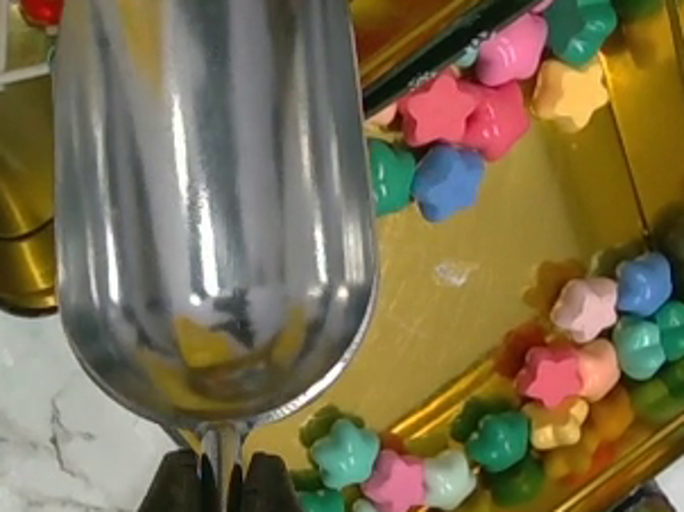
**Question:** distance the spot at [639, 112] and the spot at [370, 78]
(A) 42.9 centimetres
(B) 6.2 centimetres
(C) 22.5 centimetres
(D) 11.8 centimetres
**Answer:** (D)

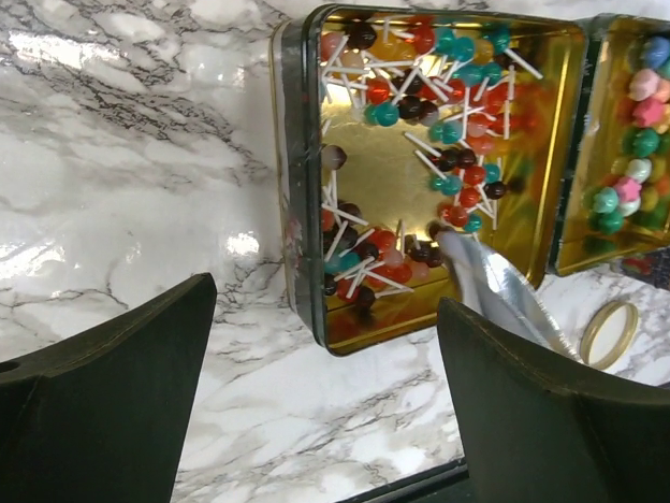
**Question:** distance the spot at [303, 20] and the spot at [395, 305]
(A) 17.6 centimetres
(B) 51.1 centimetres
(C) 29.9 centimetres
**Answer:** (A)

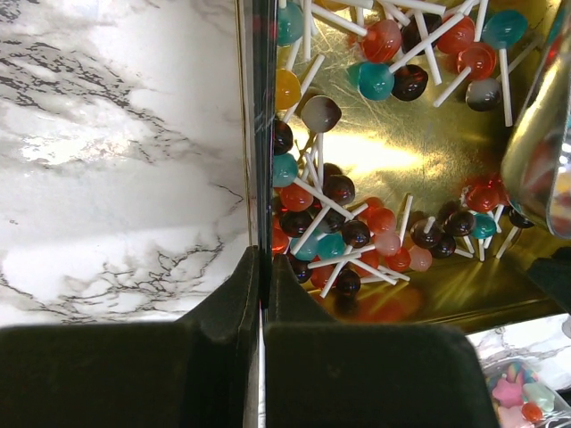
**Question:** distance the spot at [70, 142] and the spot at [495, 66]
(A) 11.3 centimetres
(B) 7.3 centimetres
(C) 17.5 centimetres
**Answer:** (C)

